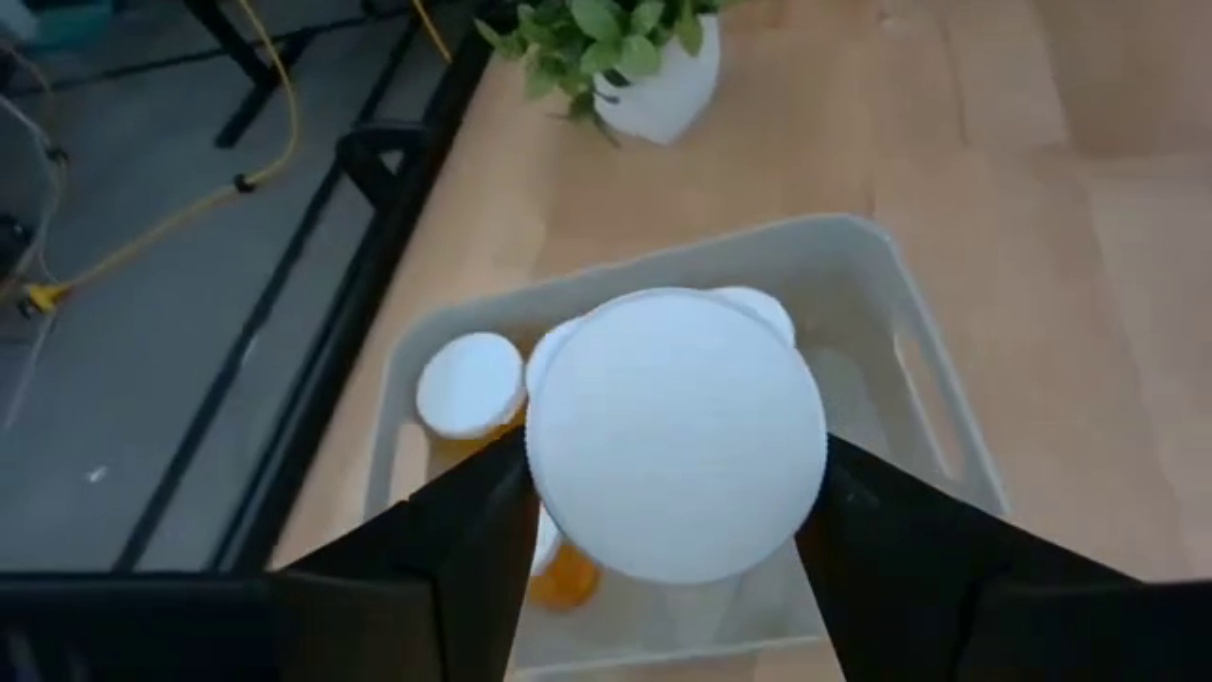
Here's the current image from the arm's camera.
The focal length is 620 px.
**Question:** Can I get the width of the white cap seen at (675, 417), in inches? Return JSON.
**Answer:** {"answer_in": 1.7}

